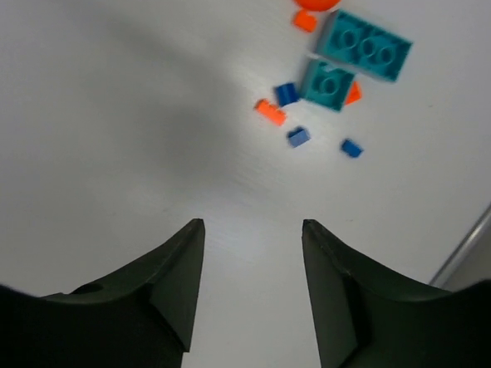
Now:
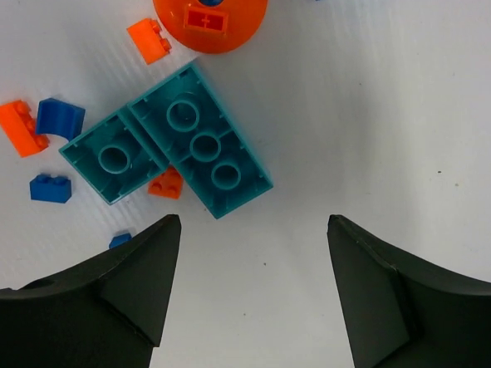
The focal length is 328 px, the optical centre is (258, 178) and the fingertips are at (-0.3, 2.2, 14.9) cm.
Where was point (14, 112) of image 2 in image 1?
[266, 104]
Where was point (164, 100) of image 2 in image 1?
[338, 35]
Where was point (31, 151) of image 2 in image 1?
[282, 120]
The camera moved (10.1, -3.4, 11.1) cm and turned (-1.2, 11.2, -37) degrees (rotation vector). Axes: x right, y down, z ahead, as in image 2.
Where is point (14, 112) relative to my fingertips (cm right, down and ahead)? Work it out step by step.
Same point in image 1: (266, 104)
Lens distortion: small
Without the rotation = (266, 104) rotated by (1.2, -11.2, 37) degrees = (251, 97)
Parallax in x = 251 − 14 = 237 px
Pixels from centre = 251 − 258 = -7 px
Depth = (focal length × move right − pixels from centre × move ahead) ÷ parallax = (328 × 10.1 − (-7) × 11.1) ÷ 237 = (3312.8 − (-77.7)) ÷ 237 = 3390.5 ÷ 237 = 14.3 cm
Right of the camera ≈ -10.8 cm
Down from the camera ≈ -2.9 cm
Offset = (right, down, depth) − fingertips = (-10.8, -2.9, 14.3) − (-0.3, 2.2, 14.9) = (-10.5, -5.1, -0.6) cm
Is that point where the fingertips would close? no
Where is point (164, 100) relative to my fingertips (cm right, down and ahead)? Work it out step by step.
Same point in image 1: (338, 35)
Lens distortion: small
Without the rotation = (338, 35) rotated by (1.2, -11.2, 37) degrees = (345, 89)
Parallax in x = 345 − 164 = 181 px
Pixels from centre = 345 − 258 = 87 px
Depth = (focal length × move right − pixels from centre × move ahead) ÷ parallax = (328 × 10.1 − 87 × 11.1) ÷ 181 = (3312.8 − 965.7) ÷ 181 = 2347.1 ÷ 181 = 13.0 cm
Right of the camera = (x − centre x) × depth ÷ focal length = (164 − 258) × 13.0 ÷ 328 = -3.7 cm
Down from the camera = (y − centre y) × depth ÷ focal length = (100 − 178) × 13.0 ÷ 328 = -3.1 cm
Offset = (right, down, depth) − fingertips = (-3.7, -3.1, 13.0) − (-0.3, 2.2, 14.9) = (-3.4, -5.3, -1.9) cm
Is that point where the fingertips would close? no
